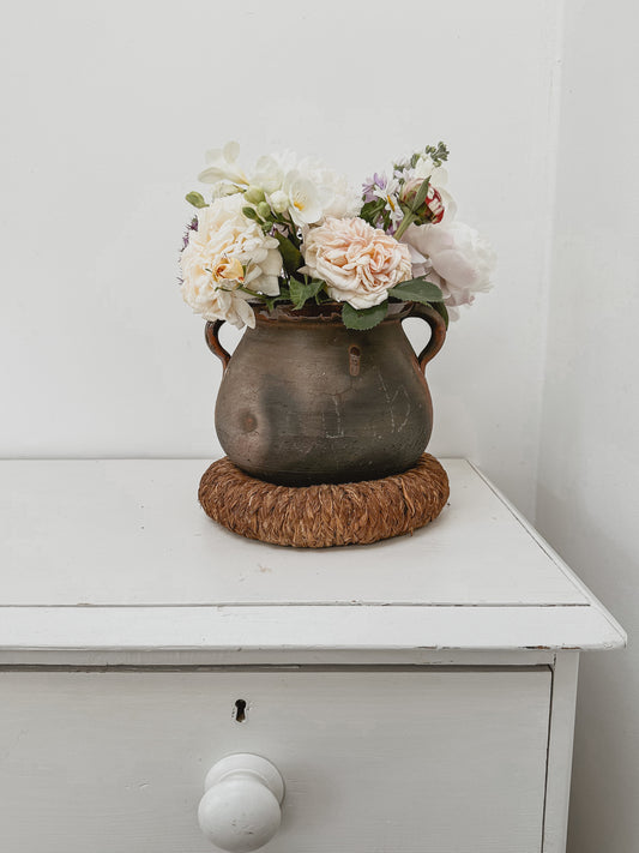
[request] real length of the pot rim, in mm? Leave out the unit.
[reply] 138
[request] How big is the braided rope coil along its longest side, in mm? Leave out the unit.
[reply] 217
[request] In the real world, how wide is the dark ceramic pot seen at 324,396, in mm? Leave out the unit.
[reply] 191
[request] More than 40mm wide: is that true of the peach rose seen at 355,260? Reply YES or NO.
[reply] YES
[request] Depth of the white peony seen at 228,263 from the viewer, in mm? Leave out the unit.
[reply] 913
[request] I need the width of the white peony seen at 228,263. Answer in mm. Leave out the unit.
[reply] 85
